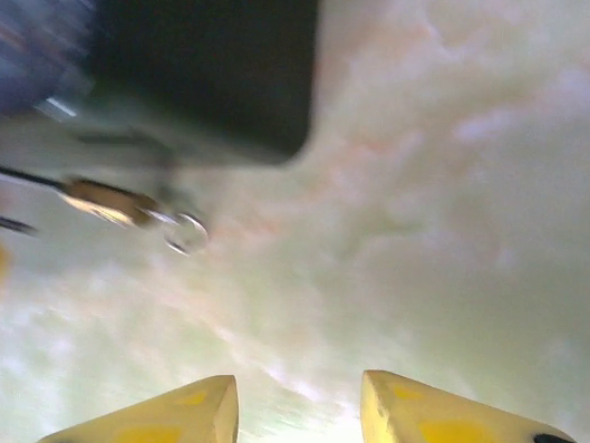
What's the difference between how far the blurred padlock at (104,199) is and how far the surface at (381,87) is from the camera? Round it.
3cm
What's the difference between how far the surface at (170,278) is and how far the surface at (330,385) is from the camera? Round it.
4cm
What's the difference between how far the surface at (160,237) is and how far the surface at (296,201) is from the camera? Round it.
3cm
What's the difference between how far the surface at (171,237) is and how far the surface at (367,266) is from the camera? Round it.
4cm
